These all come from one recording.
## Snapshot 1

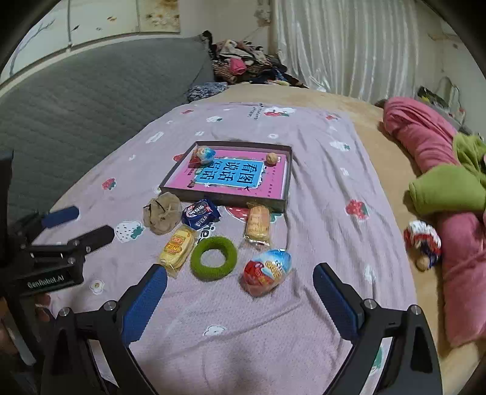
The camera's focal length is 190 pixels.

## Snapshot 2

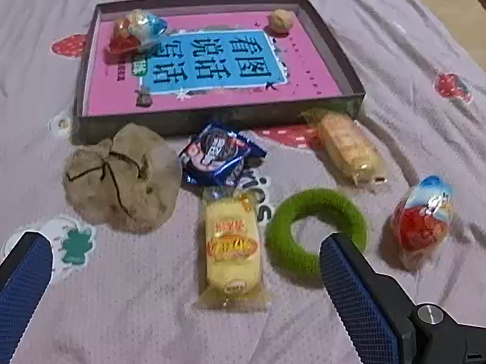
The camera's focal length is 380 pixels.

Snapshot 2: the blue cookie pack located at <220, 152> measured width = 6 centimetres
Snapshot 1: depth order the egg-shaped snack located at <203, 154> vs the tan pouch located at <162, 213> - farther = the egg-shaped snack
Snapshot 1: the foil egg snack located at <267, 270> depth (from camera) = 24 centimetres
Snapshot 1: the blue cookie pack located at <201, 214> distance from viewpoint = 36 centimetres
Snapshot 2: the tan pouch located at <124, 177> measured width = 10 centimetres
